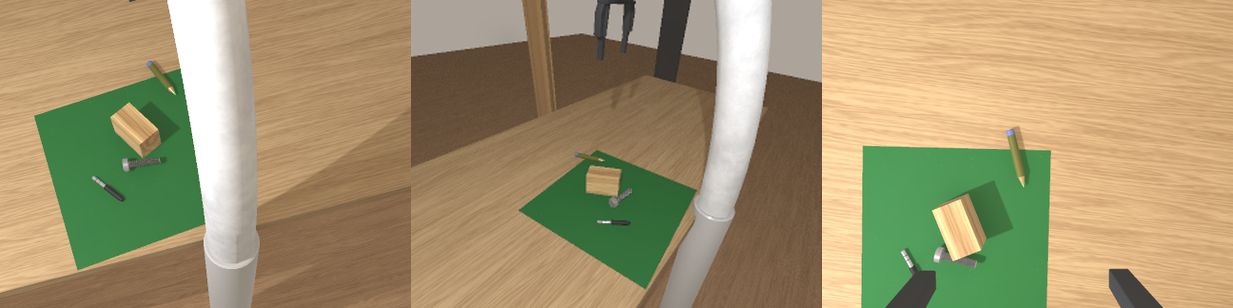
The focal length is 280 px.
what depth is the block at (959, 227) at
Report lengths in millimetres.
About 381 millimeters.

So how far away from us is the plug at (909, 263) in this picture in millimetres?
Somewhere near 425 millimeters.

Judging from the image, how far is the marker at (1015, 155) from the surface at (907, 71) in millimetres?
Approximately 216 millimeters.

